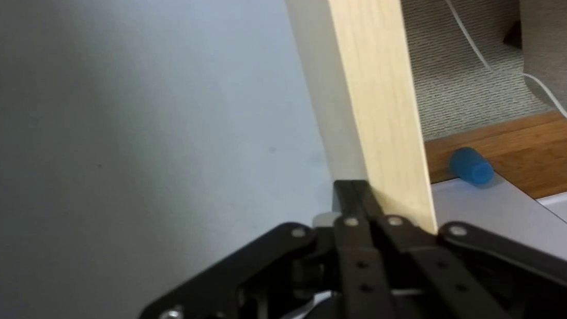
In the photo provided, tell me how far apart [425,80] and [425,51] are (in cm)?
6.7

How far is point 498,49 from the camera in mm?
860

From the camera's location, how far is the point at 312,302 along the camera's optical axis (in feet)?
0.41

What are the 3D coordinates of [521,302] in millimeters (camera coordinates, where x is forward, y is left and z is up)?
(104, -65, -39)

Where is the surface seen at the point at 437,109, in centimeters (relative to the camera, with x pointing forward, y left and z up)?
(91.3, -36.7, 11.8)

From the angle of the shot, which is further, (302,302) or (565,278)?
(302,302)

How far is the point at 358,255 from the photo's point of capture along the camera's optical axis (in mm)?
101

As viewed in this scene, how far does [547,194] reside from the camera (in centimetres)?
98.9

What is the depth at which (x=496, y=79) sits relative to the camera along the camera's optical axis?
0.89 meters

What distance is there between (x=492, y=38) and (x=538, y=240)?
441mm

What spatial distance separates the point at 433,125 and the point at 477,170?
5.70 inches

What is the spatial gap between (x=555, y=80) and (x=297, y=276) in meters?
0.67

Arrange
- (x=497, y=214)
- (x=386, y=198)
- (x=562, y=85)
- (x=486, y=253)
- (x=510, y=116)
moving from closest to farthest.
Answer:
(x=486, y=253), (x=386, y=198), (x=562, y=85), (x=497, y=214), (x=510, y=116)

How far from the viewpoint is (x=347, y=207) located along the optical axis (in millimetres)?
140

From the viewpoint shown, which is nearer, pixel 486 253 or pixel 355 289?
pixel 355 289

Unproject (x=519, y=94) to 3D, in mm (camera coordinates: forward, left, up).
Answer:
(900, -552, 153)

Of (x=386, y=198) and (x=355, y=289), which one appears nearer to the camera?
(x=355, y=289)

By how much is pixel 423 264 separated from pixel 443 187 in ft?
3.05

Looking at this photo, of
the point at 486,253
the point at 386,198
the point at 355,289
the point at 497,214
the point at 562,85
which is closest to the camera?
the point at 355,289

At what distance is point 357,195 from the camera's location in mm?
150

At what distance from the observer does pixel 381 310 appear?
3.08 inches

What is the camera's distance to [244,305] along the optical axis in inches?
3.79

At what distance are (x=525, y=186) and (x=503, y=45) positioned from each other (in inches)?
14.75
